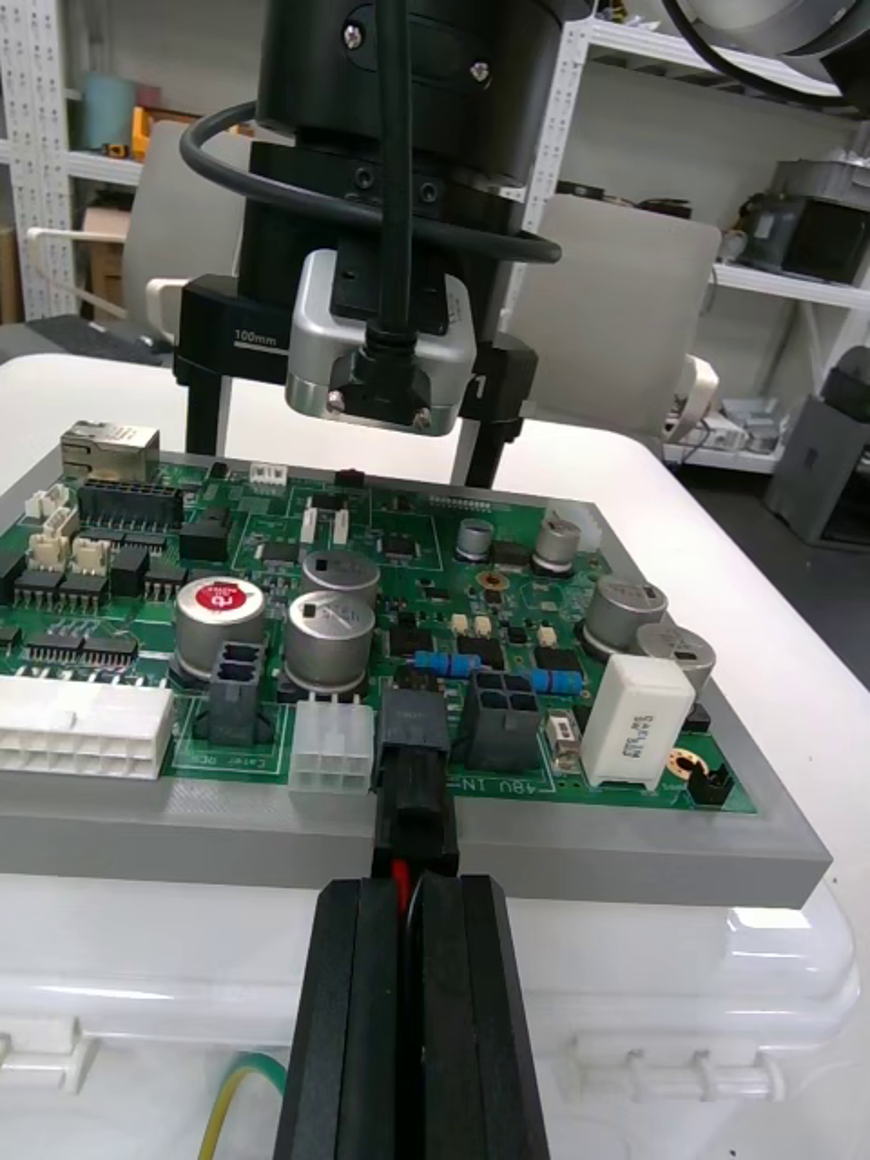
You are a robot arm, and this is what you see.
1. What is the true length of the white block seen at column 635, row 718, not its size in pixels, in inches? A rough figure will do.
Maybe 1in.
